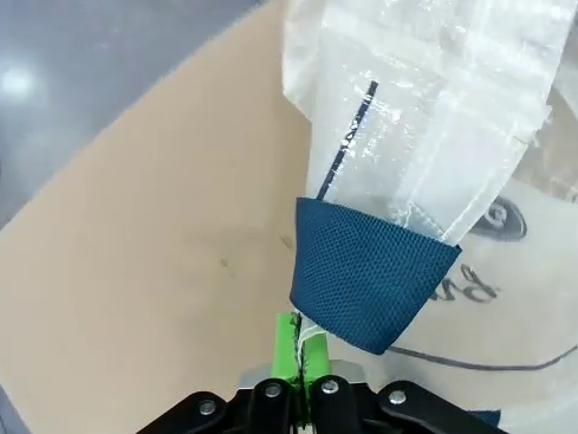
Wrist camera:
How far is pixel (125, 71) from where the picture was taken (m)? 1.363 m
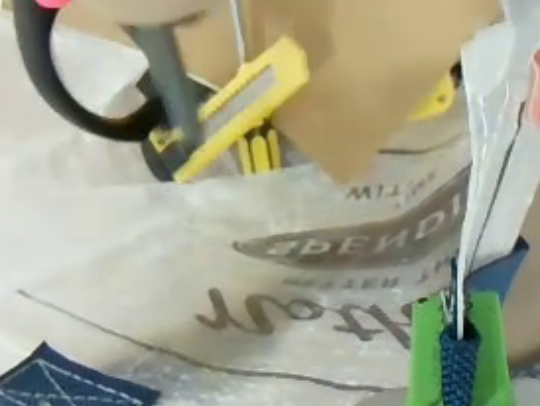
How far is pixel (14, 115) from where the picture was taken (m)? 0.312 m
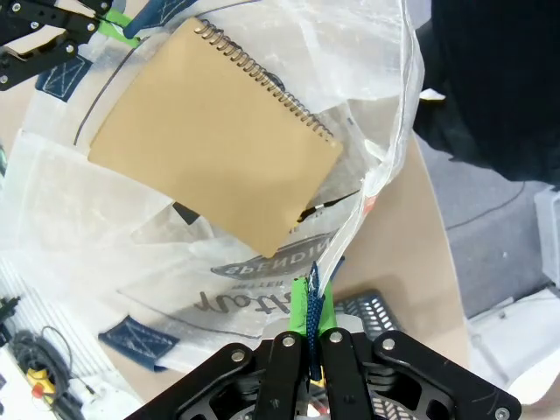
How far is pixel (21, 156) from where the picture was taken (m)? 0.186 m
